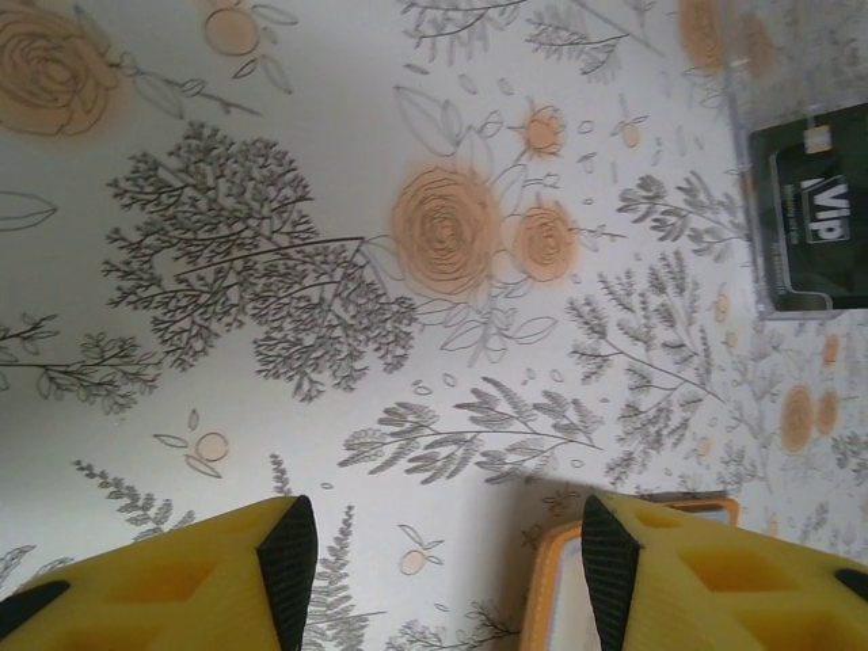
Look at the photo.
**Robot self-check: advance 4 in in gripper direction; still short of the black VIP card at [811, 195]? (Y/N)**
Y.

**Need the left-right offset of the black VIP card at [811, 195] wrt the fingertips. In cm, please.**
Right by 17.2 cm.

